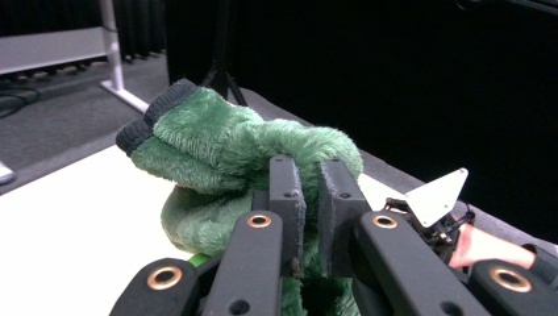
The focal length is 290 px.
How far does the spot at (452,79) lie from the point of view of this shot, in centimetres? That's 102.2 centimetres.
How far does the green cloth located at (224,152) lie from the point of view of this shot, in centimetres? That's 14.3 centimetres.
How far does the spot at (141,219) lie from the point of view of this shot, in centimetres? That's 40.4 centimetres.
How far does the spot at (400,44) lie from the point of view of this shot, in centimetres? That's 106.8 centimetres.
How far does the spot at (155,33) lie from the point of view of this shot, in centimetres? That's 217.5 centimetres.
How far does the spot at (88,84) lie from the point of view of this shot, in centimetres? That's 178.6 centimetres.
